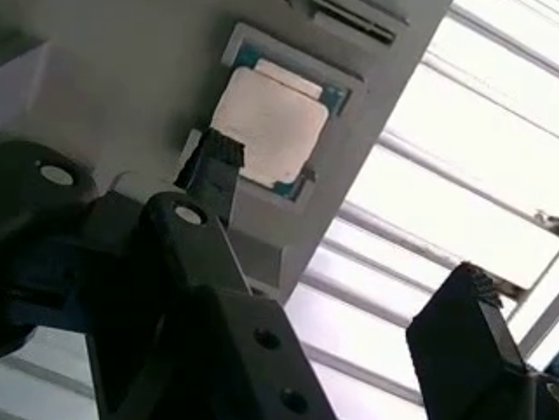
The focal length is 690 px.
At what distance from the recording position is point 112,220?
4.40 inches

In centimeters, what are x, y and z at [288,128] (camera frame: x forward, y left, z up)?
(29.0, -0.4, 3.4)

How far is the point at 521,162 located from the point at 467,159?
0.99 inches

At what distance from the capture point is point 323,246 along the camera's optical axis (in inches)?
13.21

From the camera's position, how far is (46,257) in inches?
3.94

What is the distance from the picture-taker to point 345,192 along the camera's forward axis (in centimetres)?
31.6

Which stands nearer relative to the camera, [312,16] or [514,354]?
[514,354]

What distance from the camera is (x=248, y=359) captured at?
80mm

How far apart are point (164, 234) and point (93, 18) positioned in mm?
210

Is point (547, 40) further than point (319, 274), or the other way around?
point (319, 274)

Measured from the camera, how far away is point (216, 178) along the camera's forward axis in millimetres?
137

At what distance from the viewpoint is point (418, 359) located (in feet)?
0.479

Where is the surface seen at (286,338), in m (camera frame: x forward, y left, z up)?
(0.088, -0.001, -0.017)

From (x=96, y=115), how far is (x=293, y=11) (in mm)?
96

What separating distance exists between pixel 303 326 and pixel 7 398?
172mm

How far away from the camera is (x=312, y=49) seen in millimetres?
291

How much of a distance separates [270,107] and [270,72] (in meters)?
0.014

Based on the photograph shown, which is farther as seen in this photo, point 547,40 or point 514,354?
point 547,40

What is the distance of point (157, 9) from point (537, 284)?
0.724 ft

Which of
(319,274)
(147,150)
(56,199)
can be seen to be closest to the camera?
(56,199)

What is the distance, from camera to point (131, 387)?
0.329 ft

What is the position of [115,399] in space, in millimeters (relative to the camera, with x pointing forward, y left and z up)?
(103, 25, -29)

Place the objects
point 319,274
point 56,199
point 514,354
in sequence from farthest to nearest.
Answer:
point 319,274 → point 514,354 → point 56,199
